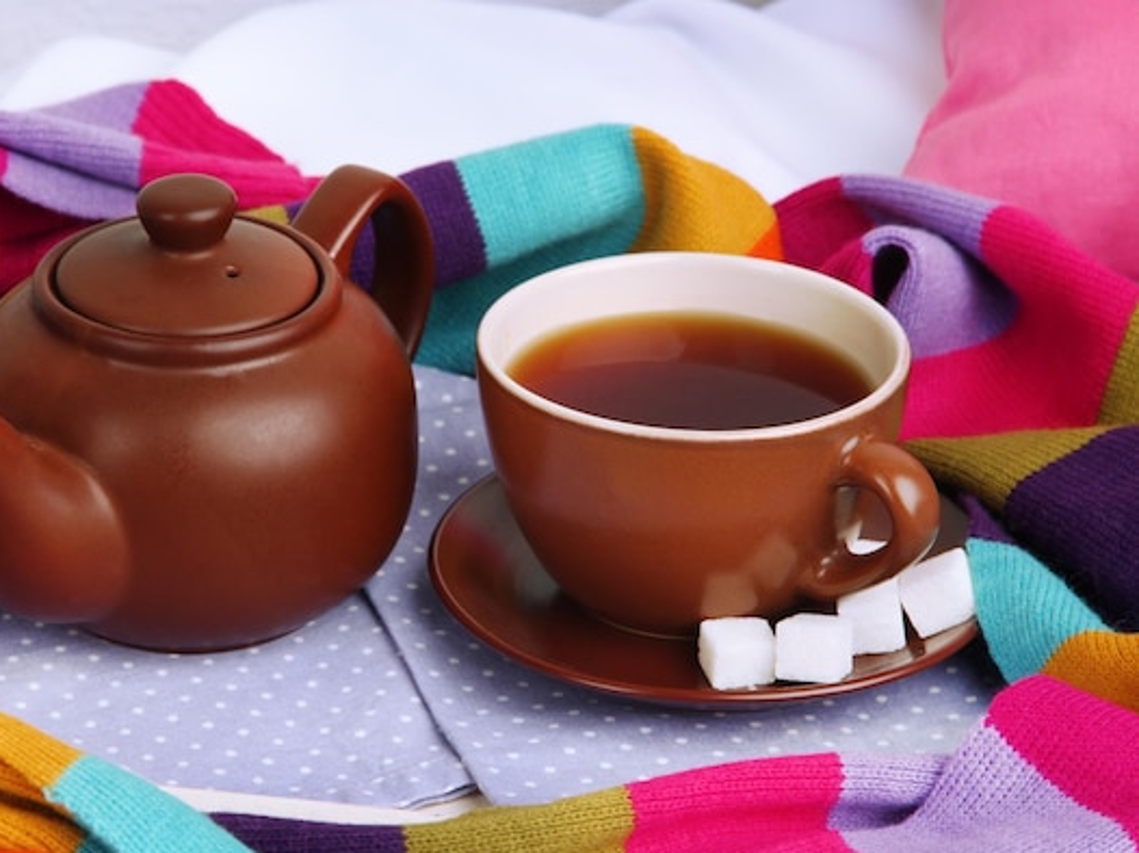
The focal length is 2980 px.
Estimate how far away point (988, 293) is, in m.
0.93
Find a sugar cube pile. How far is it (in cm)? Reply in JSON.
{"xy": [839, 631], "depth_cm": 76.3}
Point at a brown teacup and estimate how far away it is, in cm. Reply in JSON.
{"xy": [702, 434], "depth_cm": 74.4}
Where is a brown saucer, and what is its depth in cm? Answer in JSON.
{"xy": [603, 648], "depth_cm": 78.4}
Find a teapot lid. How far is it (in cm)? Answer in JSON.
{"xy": [187, 265], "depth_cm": 76.3}
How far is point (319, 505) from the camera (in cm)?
76.9
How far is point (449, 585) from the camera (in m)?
0.80
